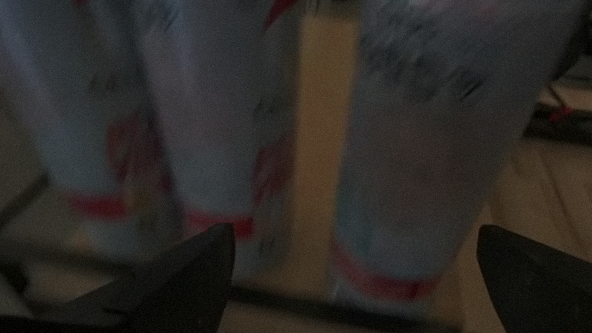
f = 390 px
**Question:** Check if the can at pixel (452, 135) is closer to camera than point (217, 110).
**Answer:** yes

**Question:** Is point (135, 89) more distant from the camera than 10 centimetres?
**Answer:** yes

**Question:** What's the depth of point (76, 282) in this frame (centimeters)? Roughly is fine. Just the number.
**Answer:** 19

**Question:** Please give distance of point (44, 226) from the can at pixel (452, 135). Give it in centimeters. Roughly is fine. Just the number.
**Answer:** 169

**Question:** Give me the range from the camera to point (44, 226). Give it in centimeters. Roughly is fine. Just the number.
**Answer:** 147

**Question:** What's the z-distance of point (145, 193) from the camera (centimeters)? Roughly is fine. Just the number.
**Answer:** 18

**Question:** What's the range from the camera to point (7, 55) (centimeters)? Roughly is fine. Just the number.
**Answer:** 13

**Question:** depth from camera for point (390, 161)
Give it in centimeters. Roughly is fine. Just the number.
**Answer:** 12

